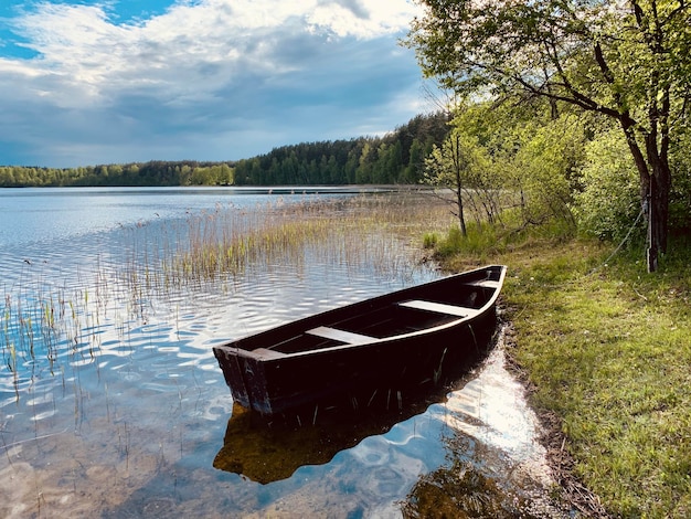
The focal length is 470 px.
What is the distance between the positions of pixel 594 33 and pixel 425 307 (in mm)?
6011

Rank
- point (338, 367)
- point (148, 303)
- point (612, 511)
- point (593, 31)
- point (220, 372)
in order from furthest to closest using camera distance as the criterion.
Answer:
1. point (148, 303)
2. point (593, 31)
3. point (220, 372)
4. point (338, 367)
5. point (612, 511)

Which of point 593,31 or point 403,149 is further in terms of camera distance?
point 403,149

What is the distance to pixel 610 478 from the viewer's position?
4039mm

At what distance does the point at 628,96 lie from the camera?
7863mm

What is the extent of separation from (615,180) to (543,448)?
8.38 m

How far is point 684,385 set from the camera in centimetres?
514

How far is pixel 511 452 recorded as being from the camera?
474 cm

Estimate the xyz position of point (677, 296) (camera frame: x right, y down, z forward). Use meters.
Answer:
(5.56, 0.62, 7.83)

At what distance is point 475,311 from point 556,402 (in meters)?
2.26

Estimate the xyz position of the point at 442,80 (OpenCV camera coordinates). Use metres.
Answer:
(2.33, -4.33, 11.27)

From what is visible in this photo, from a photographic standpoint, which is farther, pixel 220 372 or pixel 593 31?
pixel 593 31

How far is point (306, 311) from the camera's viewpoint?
10.3 metres

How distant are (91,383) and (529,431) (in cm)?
599

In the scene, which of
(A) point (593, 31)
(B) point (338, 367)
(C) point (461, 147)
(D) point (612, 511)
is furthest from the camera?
(C) point (461, 147)

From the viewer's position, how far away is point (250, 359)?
16.8ft

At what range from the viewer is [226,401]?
6.23 meters

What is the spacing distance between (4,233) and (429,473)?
25944 millimetres

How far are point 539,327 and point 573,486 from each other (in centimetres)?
429

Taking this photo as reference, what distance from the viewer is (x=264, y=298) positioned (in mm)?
11383

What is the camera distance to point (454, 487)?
4.25 m

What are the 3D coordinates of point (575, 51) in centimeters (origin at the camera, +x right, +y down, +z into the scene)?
(486, -440, 987)

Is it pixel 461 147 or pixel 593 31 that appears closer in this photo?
pixel 593 31
